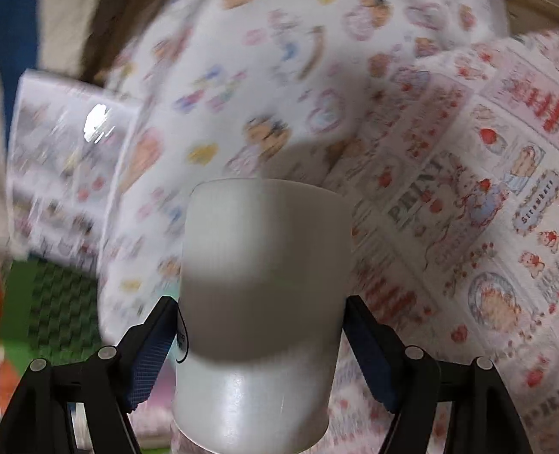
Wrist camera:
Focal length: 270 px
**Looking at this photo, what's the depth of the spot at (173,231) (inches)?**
about 7 inches

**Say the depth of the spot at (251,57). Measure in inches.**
about 5 inches

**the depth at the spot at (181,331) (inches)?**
about 4 inches

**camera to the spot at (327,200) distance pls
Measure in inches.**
about 4 inches

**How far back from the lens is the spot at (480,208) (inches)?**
about 5 inches

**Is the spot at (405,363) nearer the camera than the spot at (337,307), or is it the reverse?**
the spot at (405,363)

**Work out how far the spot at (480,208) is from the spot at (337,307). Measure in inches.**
about 4 inches

